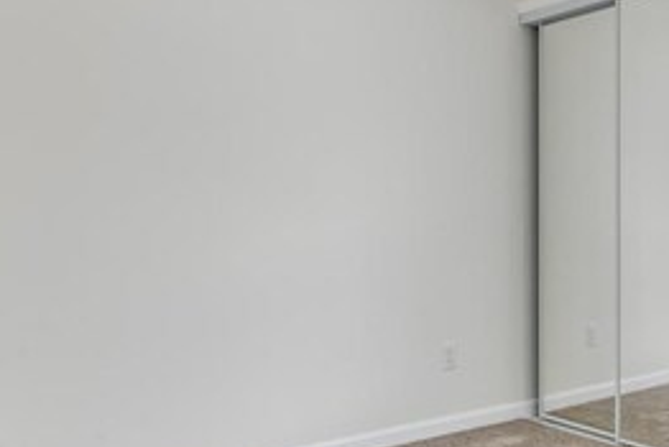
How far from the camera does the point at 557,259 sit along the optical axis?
13.4 feet

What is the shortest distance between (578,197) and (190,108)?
185cm

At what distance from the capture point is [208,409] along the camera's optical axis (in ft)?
11.2

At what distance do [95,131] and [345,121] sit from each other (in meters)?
1.03

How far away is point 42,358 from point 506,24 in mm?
2580

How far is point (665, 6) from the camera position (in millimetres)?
3429

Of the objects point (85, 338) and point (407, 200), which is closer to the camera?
point (85, 338)

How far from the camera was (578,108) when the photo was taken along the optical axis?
392cm

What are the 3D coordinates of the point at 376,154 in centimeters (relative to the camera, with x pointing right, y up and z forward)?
(20, 31, 377)

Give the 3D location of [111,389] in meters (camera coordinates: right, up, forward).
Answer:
(-0.79, -0.61, 3.26)

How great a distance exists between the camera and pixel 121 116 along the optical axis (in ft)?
10.7

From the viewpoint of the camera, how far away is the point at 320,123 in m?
3.64

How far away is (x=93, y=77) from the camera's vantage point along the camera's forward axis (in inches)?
127

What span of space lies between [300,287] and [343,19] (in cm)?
118

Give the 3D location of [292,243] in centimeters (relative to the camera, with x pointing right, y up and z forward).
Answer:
(-16, -8, 358)

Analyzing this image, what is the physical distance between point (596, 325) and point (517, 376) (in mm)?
550

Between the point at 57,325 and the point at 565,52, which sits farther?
the point at 565,52

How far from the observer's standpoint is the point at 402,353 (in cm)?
385

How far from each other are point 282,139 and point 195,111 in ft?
1.23

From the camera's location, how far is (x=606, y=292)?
3773 millimetres

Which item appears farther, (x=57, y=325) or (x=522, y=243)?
(x=522, y=243)
